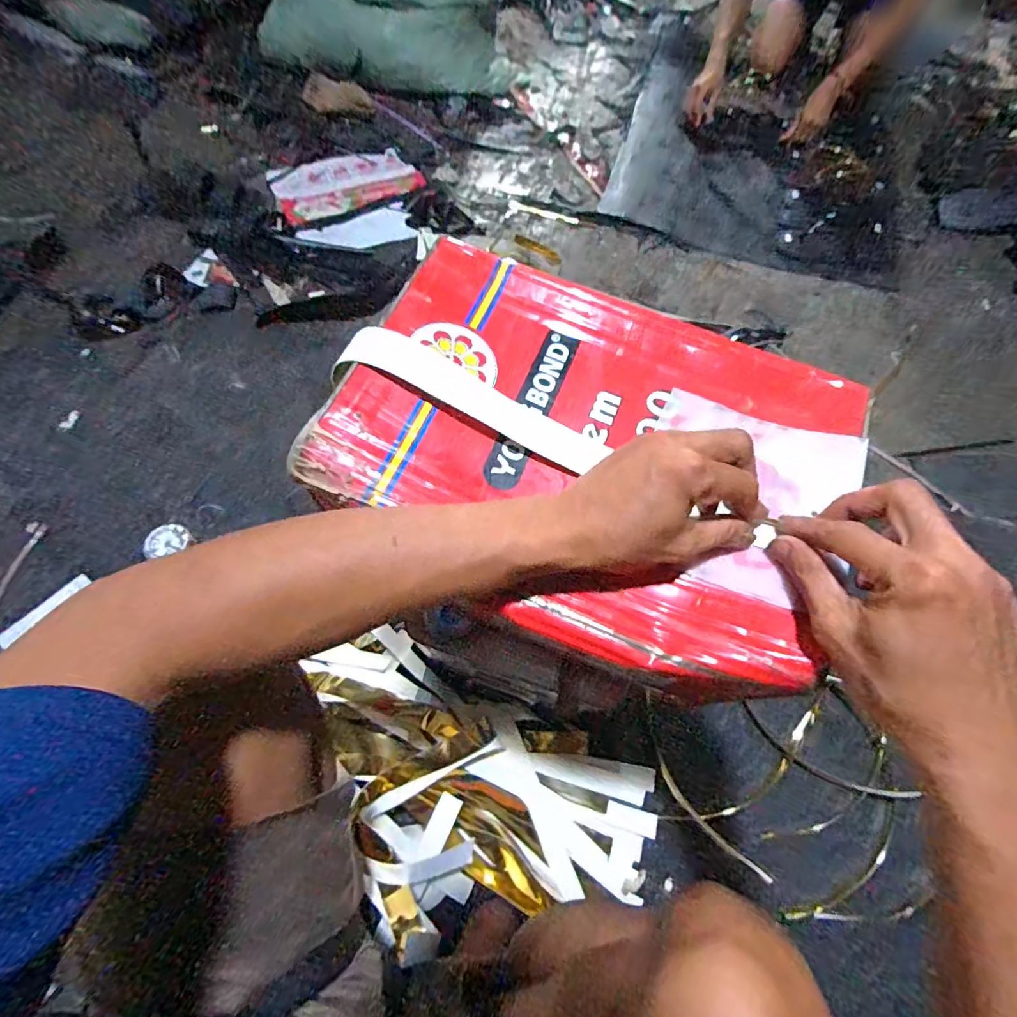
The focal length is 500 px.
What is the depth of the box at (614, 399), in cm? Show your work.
Edge pixels: (289, 468), (817, 657)
Real size ≈ 38.6 cm
Size in the image = √((817 − 289)² + (657 − 468)²) = 561 px
Distance = focal length × real size ÷ size in the image = 500 × 38.6 ÷ 561 = 34.4 cm
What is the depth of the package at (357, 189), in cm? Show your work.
Edge pixels: (276, 208), (421, 172)
Real size ≈ 33.5 cm
Size in the image = √((421 − 276)² + (208 − 172)²) = 149 px
Distance = focal length × real size ÷ size in the image = 500 × 33.5 ÷ 149 = 112.4 cm
